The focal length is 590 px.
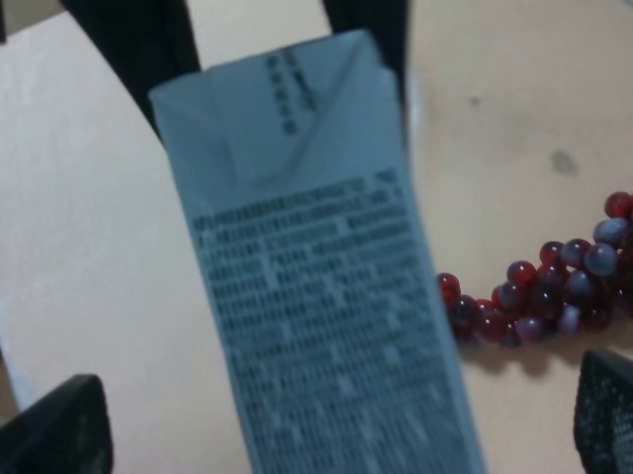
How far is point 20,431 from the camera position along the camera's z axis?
0.089 m

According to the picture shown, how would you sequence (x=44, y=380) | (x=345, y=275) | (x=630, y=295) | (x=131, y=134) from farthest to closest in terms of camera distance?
(x=131, y=134) > (x=44, y=380) > (x=630, y=295) > (x=345, y=275)

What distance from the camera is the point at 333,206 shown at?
0.103 meters

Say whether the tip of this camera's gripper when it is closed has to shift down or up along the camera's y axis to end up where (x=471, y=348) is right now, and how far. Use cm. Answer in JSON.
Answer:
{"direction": "down", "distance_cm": 3.7}

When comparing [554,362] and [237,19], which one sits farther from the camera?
[237,19]

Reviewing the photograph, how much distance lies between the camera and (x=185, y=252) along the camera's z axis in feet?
1.432

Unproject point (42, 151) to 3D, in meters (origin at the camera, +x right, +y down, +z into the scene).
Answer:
(-0.224, -0.074, 0.497)

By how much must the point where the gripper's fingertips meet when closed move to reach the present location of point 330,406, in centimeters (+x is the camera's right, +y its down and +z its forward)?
(-0.2, -0.1, -1.3)

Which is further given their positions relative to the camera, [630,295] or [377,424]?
[630,295]

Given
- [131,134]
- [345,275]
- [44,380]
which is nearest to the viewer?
[345,275]

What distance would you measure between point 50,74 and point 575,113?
43.6cm

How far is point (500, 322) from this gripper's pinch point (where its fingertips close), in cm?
26.0

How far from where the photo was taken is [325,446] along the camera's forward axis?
0.107 m

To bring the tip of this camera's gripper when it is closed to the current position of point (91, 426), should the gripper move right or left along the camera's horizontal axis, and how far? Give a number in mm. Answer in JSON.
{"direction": "left", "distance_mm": 43}

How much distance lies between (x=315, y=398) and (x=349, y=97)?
5.3 cm

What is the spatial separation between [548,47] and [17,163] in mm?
429

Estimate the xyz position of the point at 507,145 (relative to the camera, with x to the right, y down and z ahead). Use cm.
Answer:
(13.6, -6.7, 42.1)

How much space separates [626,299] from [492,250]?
0.275ft

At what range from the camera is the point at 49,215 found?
18.38 inches

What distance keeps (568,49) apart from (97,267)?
382mm

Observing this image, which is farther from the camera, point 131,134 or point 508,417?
point 131,134

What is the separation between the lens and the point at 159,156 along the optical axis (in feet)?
1.577

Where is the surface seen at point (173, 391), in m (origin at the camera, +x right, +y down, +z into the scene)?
(-0.091, 0.098, 0.390)

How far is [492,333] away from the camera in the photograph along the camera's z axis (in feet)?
1.174

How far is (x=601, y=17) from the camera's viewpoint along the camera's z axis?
45.1 cm

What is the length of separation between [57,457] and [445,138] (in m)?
0.384

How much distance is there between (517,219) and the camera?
1.303 ft
